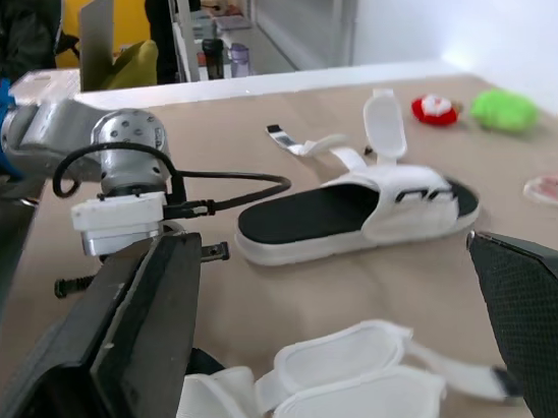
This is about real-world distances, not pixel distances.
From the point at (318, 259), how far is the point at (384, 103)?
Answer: 0.204 m
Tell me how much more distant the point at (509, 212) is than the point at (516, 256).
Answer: 0.333 m
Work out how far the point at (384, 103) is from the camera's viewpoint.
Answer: 0.441 m
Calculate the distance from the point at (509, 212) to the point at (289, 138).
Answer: 0.287 m
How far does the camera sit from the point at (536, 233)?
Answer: 0.382 m
